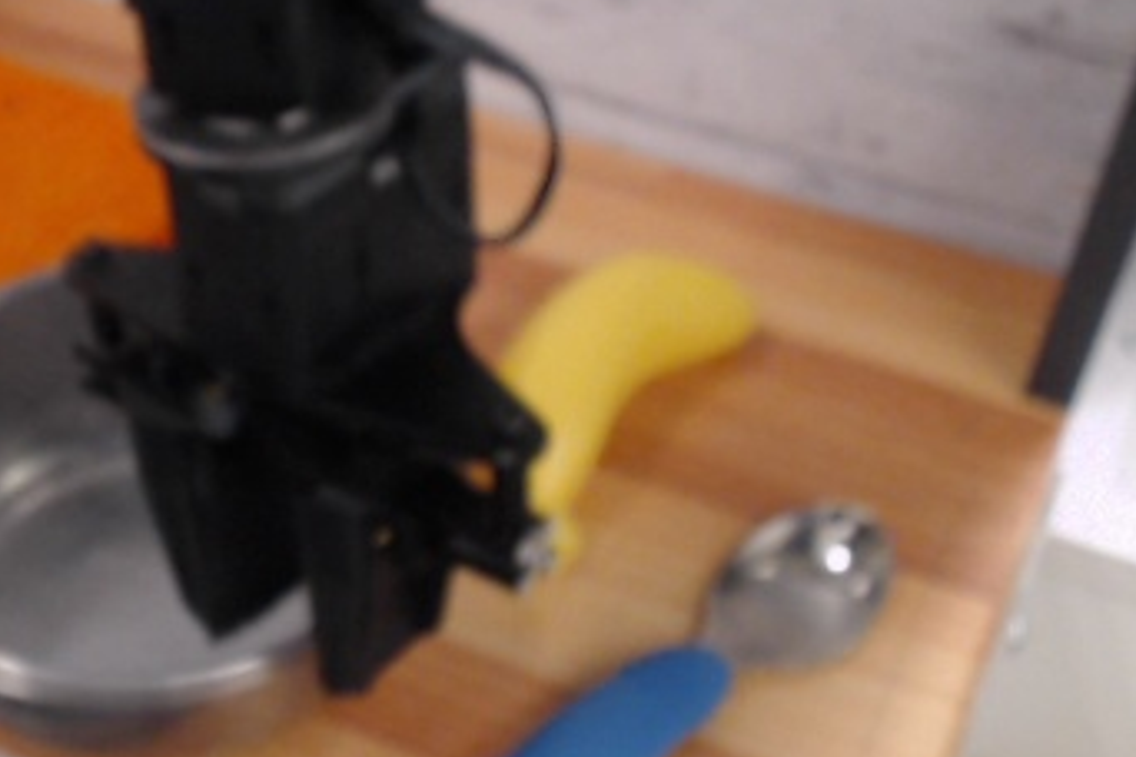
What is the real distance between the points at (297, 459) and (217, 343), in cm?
2.6
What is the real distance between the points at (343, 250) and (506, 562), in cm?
5.5
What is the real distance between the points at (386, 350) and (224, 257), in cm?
3.2
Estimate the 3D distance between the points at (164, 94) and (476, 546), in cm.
8.5
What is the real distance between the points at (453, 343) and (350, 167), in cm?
3.6
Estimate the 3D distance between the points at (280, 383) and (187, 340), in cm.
2.1
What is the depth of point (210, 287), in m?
0.323
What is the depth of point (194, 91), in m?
0.301
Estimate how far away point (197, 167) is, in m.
0.297
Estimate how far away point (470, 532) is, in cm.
31.8
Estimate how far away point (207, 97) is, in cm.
30.1
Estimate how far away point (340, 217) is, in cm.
31.3
